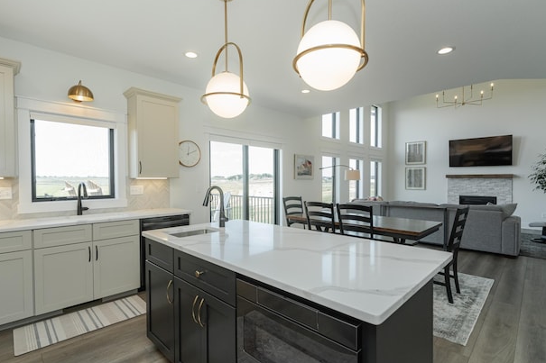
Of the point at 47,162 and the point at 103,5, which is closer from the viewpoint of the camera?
the point at 103,5

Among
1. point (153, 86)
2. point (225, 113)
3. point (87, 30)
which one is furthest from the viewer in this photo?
point (153, 86)

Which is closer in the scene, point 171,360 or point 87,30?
point 171,360

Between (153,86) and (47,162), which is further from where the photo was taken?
(153,86)

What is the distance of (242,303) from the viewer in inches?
50.7

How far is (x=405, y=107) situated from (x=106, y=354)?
10232 millimetres

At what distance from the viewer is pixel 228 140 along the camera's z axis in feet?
15.9

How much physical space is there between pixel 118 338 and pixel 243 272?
72.4 inches

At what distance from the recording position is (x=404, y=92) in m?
4.39

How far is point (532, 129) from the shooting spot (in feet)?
23.7

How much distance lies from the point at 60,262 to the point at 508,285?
5070 millimetres

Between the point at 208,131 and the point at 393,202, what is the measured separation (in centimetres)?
387

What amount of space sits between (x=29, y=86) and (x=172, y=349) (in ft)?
10.2

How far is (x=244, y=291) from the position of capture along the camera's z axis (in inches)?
50.3

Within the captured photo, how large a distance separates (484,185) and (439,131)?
2.10 metres

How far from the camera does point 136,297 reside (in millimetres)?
3125

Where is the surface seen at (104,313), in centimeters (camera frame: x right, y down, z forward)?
(-171, 135, 273)

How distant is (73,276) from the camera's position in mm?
2704

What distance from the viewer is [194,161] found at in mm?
4273

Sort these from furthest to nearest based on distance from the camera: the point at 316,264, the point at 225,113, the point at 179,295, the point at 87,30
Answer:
1. the point at 87,30
2. the point at 225,113
3. the point at 179,295
4. the point at 316,264

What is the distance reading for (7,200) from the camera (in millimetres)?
2765

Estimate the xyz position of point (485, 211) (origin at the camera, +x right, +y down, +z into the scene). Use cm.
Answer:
(365, 51, 475)

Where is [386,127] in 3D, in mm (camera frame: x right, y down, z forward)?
(4089, -1949, 9940)
